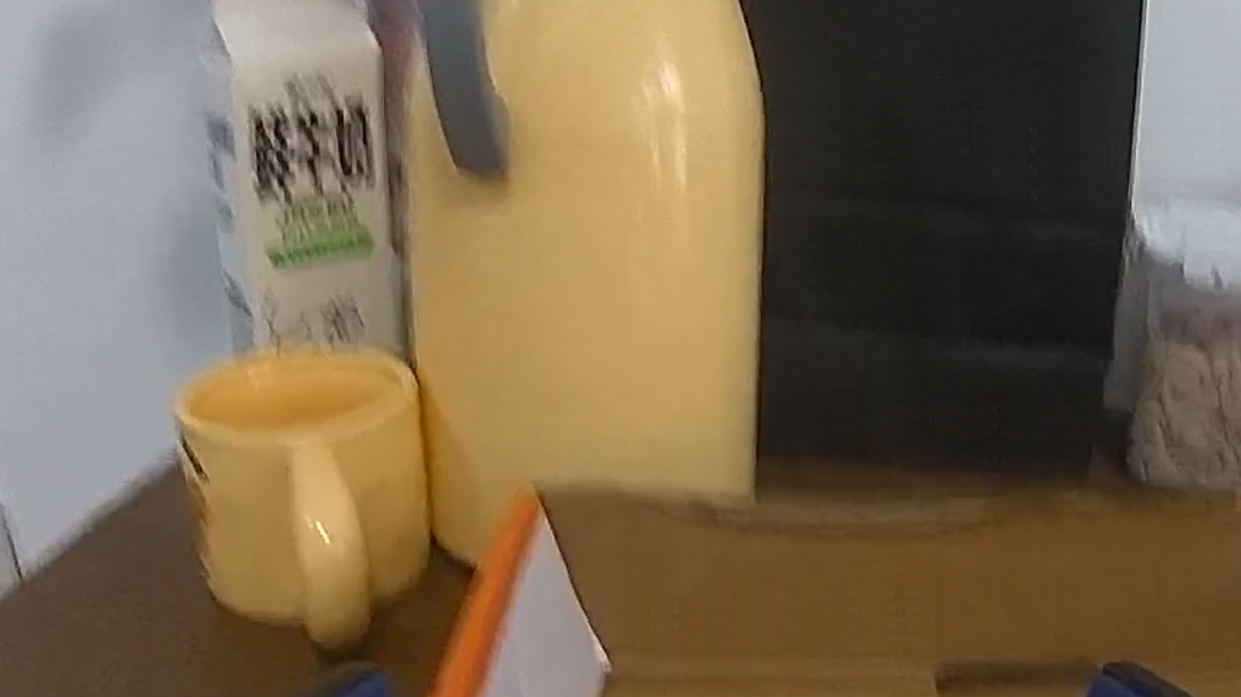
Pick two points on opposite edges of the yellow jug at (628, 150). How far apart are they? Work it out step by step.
Physical size ≈ 13.0 cm
Endpoints: (409, 150), (762, 150)
Size in the image = 762 − 409 = 353 px
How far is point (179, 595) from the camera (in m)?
0.378
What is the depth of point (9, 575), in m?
0.769
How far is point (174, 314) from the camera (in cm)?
66.8
